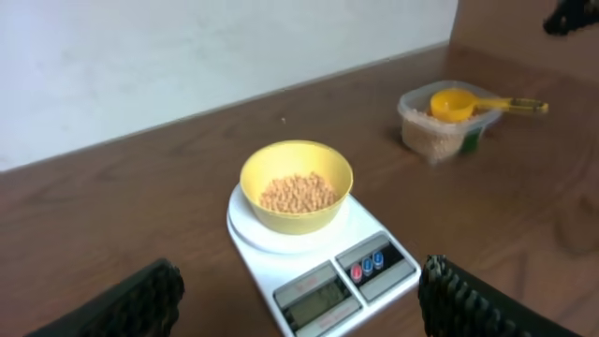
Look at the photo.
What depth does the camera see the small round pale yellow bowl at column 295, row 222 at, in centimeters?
Roughly 28.9 centimeters
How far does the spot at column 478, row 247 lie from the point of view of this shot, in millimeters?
Roughly 351 millimeters
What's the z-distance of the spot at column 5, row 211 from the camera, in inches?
Roughly 15.6 inches
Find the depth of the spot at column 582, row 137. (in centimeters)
Roughly 53.4 centimeters
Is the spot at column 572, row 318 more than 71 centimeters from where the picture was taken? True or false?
False
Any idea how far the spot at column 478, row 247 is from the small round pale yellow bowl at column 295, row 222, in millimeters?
Roughly 224 millimeters
